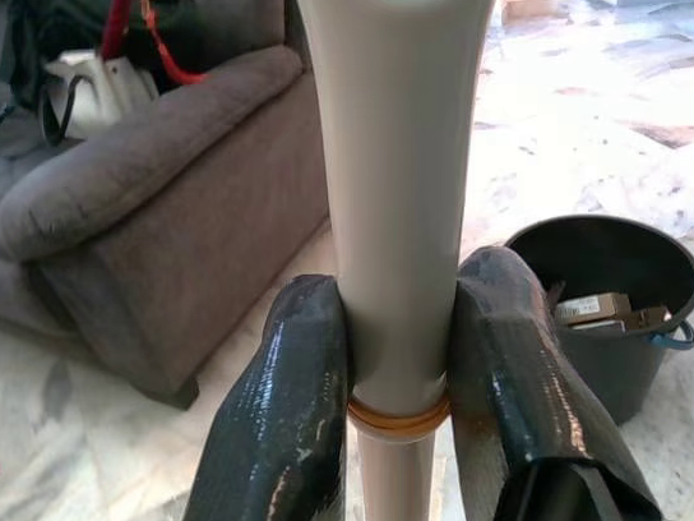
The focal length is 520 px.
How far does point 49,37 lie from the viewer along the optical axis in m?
1.011

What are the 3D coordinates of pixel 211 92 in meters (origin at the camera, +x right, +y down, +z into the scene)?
(-0.234, -0.290, 0.902)

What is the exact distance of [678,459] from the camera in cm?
75.0

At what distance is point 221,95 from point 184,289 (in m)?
0.340

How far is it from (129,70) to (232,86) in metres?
0.222

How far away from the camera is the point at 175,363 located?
36.29 inches

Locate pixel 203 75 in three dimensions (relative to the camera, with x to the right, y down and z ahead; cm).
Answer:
(-26.1, -33.6, 95.2)

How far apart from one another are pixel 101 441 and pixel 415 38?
1.100 meters

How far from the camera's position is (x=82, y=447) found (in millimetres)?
983

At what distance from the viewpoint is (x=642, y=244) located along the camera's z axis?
78.2cm

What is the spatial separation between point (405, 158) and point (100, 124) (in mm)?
1121

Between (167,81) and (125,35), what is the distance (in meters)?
0.118

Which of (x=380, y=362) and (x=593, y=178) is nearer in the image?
(x=380, y=362)

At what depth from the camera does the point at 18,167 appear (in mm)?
1046

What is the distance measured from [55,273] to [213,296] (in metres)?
0.257

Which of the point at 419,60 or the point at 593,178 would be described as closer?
the point at 419,60

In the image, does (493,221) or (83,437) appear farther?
(493,221)

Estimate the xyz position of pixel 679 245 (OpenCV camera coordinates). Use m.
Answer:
(0.475, -0.021, 0.730)

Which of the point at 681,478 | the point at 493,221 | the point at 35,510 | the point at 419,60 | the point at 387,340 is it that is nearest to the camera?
the point at 419,60

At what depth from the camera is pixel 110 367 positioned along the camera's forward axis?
95.5cm

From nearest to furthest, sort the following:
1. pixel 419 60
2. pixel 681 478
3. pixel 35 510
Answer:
pixel 419 60 → pixel 681 478 → pixel 35 510

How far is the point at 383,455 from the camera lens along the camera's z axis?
112 millimetres

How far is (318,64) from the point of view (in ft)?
0.223
